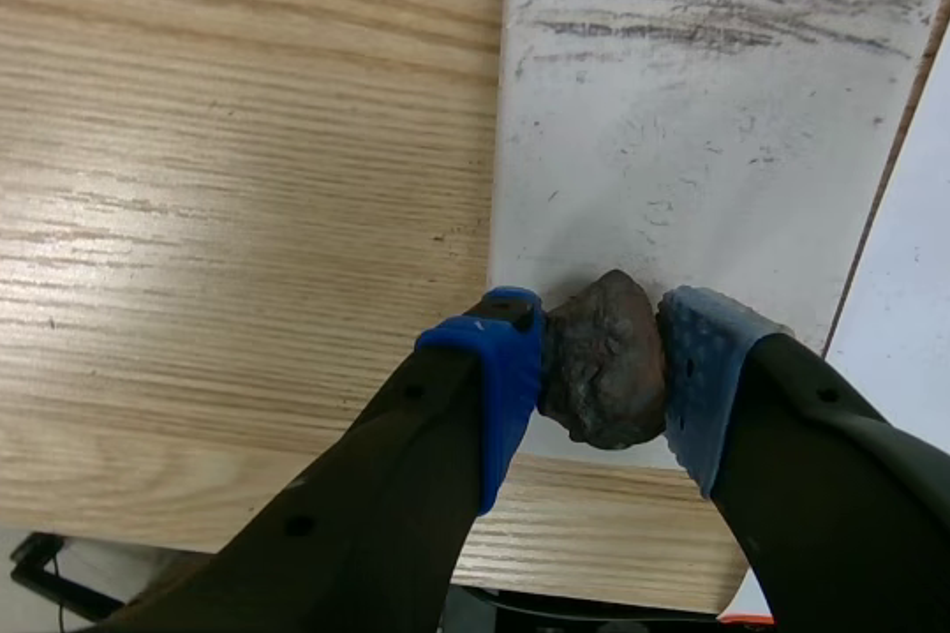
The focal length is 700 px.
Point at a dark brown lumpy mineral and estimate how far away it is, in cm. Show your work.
Location: (601, 353)
Edge pixels: (543, 355), (662, 362)
Size in pixels = sqrt((662 - 543)**2 + (362 - 355)**2) = 119 px
Real size ~ 2.3 cm
Distance = focal length * real size / size in pixels = 700 * 2.3 / 119 = 13.5 cm
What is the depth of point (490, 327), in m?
0.116
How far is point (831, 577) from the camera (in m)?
0.092
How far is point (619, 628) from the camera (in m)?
0.398
